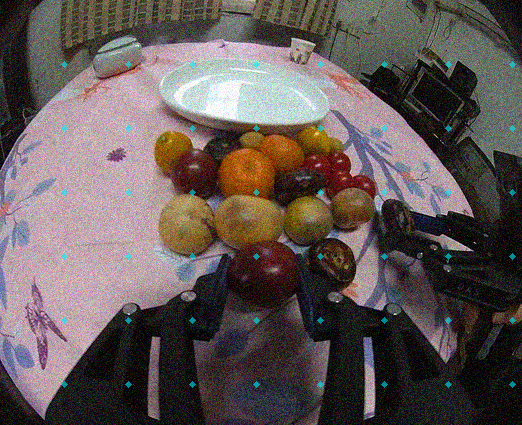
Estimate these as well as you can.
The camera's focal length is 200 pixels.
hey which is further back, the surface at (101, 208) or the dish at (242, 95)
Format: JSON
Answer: {"estimate": "dish at (242, 95)"}
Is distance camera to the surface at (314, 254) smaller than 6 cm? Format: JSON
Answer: {"estimate": false}
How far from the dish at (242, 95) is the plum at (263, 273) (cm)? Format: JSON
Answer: {"estimate_cm": 28.2}
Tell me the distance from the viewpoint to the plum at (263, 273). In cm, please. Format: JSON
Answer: {"estimate_cm": 9.2}
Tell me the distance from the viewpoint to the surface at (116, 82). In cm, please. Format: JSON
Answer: {"estimate_cm": 27.6}
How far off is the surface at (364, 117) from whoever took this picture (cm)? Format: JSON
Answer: {"estimate_cm": 33.9}
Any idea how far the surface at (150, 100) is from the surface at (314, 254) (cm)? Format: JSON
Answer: {"estimate_cm": 30.9}
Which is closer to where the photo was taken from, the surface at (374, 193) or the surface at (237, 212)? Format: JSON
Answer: {"estimate": "surface at (237, 212)"}
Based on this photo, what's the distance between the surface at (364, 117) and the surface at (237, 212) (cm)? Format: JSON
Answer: {"estimate_cm": 36.5}
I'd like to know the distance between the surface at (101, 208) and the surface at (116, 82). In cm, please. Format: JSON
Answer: {"estimate_cm": 33.6}
